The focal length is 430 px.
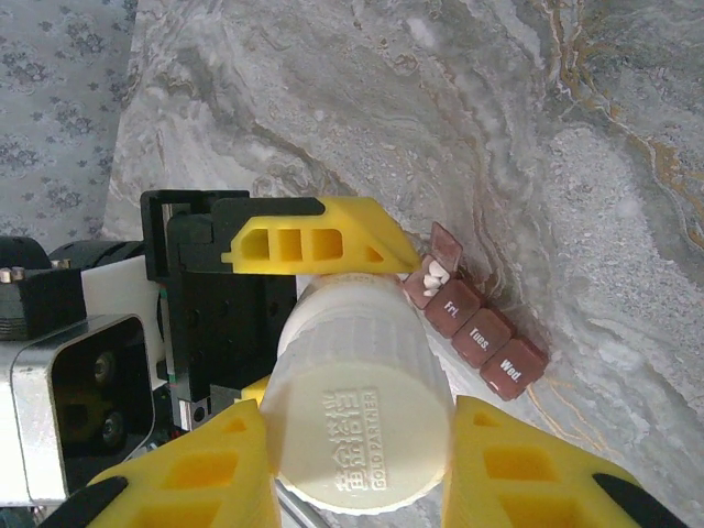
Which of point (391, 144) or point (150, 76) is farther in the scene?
point (150, 76)

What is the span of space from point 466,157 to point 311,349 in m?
0.27

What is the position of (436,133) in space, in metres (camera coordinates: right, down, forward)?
(0.064, -0.102, 0.333)

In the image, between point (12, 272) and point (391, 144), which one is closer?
point (12, 272)

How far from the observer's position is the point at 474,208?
319 millimetres

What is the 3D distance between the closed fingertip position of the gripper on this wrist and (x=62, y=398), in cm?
7.2

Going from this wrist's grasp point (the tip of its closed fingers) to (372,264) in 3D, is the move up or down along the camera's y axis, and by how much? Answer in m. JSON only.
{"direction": "up", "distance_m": 0.035}

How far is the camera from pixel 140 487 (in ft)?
0.20

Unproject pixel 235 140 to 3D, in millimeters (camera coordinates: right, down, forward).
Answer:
(-128, -135, 465)

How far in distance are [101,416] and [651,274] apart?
289mm

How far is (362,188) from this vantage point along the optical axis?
0.38m

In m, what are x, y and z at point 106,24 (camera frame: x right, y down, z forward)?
(-0.346, -0.336, 0.595)

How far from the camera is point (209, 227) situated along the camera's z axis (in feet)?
0.48

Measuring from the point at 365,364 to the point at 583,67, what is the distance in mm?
281

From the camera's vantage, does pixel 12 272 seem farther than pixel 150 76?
No

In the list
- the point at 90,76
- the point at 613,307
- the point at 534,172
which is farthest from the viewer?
the point at 90,76

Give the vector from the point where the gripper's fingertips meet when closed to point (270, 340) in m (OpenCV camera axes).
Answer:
(-0.038, -0.001, 0.099)

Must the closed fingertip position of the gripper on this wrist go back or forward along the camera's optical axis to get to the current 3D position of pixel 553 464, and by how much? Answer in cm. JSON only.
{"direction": "back", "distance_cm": 2.9}

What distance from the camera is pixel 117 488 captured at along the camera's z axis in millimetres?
60

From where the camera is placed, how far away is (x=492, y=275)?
0.32 meters

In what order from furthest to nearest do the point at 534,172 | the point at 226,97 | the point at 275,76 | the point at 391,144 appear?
1. the point at 226,97
2. the point at 275,76
3. the point at 391,144
4. the point at 534,172

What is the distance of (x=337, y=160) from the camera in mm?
389

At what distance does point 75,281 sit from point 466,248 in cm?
26.1

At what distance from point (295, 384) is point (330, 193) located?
326 mm

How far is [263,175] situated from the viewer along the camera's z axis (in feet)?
1.46

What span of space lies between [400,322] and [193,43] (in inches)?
20.61

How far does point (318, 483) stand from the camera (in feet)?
0.28
